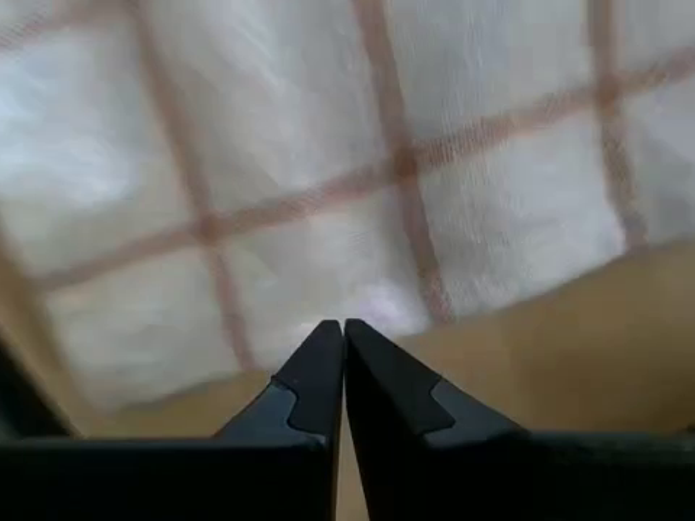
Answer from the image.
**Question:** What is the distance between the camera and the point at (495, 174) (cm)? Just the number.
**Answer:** 13.6

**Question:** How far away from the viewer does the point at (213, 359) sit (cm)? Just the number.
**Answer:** 14.8

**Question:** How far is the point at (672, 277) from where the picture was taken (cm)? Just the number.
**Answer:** 14.7

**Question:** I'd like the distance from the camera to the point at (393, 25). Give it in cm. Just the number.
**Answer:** 12.4

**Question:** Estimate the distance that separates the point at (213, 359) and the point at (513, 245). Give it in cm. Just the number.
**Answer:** 9.9

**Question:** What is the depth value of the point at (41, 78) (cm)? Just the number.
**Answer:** 12.1

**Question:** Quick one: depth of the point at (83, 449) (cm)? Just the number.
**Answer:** 3.2

